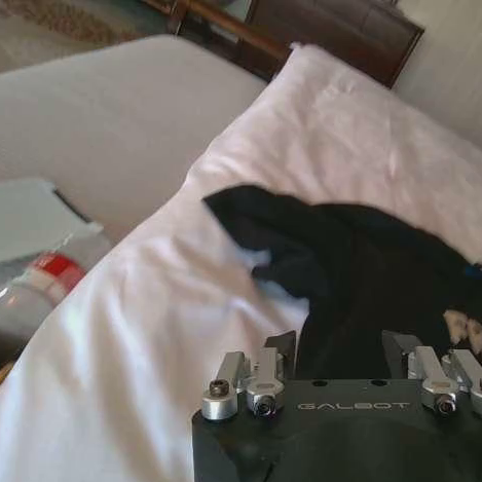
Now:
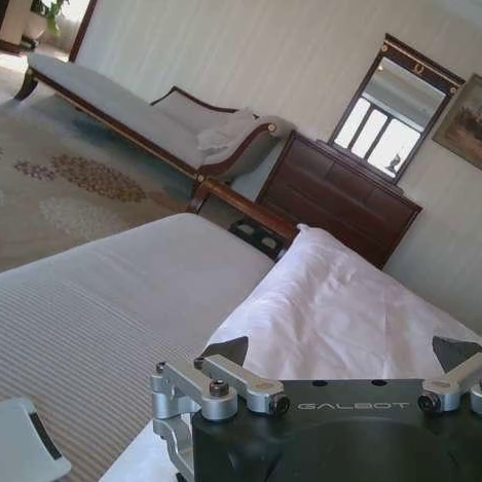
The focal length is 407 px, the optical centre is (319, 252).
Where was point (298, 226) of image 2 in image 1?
[292, 45]
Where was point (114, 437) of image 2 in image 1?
[137, 214]
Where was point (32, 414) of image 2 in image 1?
[56, 191]
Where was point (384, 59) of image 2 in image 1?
out of view
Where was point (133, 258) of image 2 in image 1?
[118, 72]
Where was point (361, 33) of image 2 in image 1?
out of view
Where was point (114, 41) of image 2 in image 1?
out of view
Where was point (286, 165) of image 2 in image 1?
out of view
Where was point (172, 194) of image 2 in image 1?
[146, 35]
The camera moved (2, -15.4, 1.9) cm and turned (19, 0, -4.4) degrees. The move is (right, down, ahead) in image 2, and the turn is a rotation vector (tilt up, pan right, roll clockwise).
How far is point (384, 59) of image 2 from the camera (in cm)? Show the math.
Match in image 1: out of view, so can't triangulate
Estimated depth: about 329.7 cm
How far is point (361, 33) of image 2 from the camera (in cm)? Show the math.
Match in image 1: out of view, so can't triangulate
Estimated depth: about 331.8 cm
